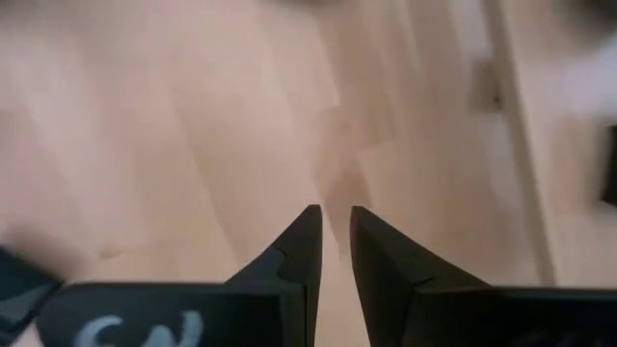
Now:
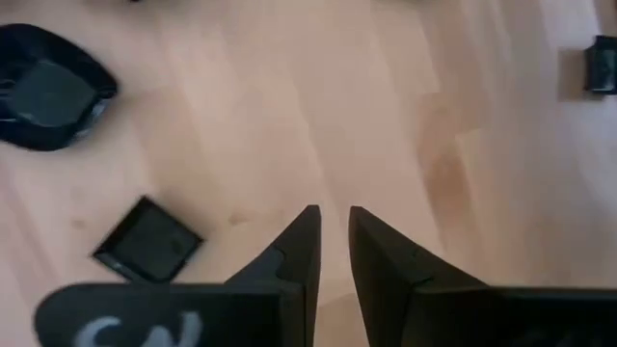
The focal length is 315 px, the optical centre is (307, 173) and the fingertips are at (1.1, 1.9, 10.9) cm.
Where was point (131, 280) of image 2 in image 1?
out of view
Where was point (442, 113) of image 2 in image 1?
[343, 128]
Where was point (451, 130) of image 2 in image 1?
[353, 146]
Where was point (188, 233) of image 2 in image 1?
[43, 276]
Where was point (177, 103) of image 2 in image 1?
[23, 126]
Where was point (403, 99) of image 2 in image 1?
[299, 114]
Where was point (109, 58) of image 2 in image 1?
out of view
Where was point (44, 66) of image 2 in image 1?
out of view
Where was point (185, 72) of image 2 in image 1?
[30, 89]
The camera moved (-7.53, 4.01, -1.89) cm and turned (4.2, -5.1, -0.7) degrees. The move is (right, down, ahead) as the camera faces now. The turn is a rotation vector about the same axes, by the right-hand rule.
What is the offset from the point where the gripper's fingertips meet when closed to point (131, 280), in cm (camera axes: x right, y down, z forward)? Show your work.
Same point in image 1: out of view, so can't triangulate
Depth by eye: about 25.5 cm
Right of the camera: about -14.4 cm
Down from the camera: about 8.8 cm
Offset = (right, down, depth) - fingertips = (-14.4, 8.8, 25.5) - (1.1, 1.9, 10.9) = (-15.5, 6.9, 14.6) cm
Between the fingers? no
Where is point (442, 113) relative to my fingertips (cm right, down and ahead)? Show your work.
Same point in image 1: (343, 128)
Lens distortion: small
Without the rotation = (343, 128) rotated by (-4.2, 5.1, 0.7) degrees = (372, 152)
Shift in x = 372 - 442 = -70 px
Pixels from centre = 372 - 307 = 65 px
Depth = (focal length * move right - pixels from centre * move ahead) / shift = (315 * (-7.53) - 65 * (-1.89)) / (-70) = (-2371.95 - (-122.85)) / (-70) = -2249.1 / (-70) = 32.1 cm
Right of the camera = (x - centre x) * depth / focal length = (442 - 307) * 32.1 / 315 = 13.8 cm
Down from the camera = (y - centre y) * depth / focal length = (113 - 173) * 32.1 / 315 = -6.1 cm
Offset = (right, down, depth) - fingertips = (13.8, -6.1, 32.1) - (1.1, 1.9, 10.9) = (12.7, -8.0, 21.2) cm
Between the fingers? no
